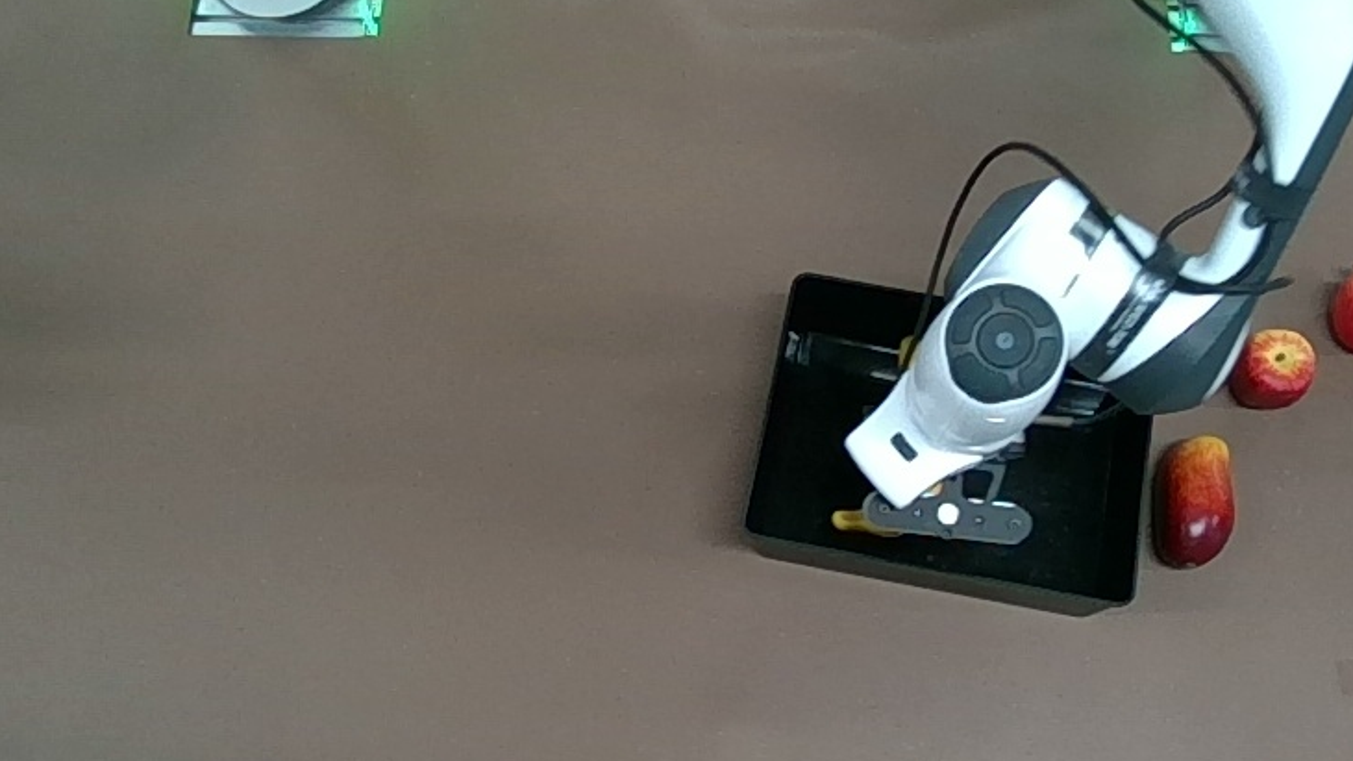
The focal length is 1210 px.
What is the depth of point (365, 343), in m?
1.147
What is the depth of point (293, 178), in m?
1.203
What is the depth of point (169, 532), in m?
1.089
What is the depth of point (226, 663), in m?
1.048
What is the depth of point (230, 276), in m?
1.170
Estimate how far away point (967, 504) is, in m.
0.870
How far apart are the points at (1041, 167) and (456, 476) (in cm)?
64.4
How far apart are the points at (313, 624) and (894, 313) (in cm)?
58.4
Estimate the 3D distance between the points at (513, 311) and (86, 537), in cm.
43.1
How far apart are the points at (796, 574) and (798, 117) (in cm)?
46.9
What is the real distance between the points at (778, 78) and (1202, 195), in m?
0.439
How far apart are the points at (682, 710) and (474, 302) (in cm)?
43.7
